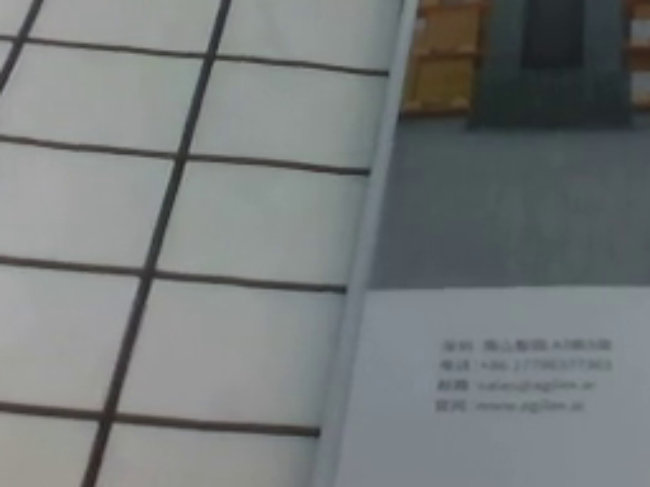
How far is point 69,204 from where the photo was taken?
1.146ft

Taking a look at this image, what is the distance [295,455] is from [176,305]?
48 mm

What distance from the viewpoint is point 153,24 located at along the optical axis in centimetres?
39.8

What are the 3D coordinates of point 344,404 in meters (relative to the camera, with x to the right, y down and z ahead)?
(0.004, 0.031, 0.301)

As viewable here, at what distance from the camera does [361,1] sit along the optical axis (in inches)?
15.92

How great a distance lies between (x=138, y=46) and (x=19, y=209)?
2.50 inches

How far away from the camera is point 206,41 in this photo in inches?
15.44

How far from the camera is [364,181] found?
34.9 cm

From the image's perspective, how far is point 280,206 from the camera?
347mm

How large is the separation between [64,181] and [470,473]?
0.12 metres

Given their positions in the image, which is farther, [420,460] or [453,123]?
[453,123]

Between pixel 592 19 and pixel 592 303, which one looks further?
pixel 592 19

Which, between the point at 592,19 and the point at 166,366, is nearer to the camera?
the point at 166,366

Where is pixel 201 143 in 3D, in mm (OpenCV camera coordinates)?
(-29, -24, 364)

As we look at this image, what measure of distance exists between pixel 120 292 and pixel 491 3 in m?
0.13

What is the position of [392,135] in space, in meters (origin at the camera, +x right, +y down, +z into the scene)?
(0.016, -0.025, 0.358)

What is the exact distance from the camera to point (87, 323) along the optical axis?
0.32 m

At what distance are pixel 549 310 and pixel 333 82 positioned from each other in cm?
9.7

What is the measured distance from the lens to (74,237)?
34.2 centimetres

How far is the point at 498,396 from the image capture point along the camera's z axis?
0.30 m

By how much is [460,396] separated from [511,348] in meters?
0.02
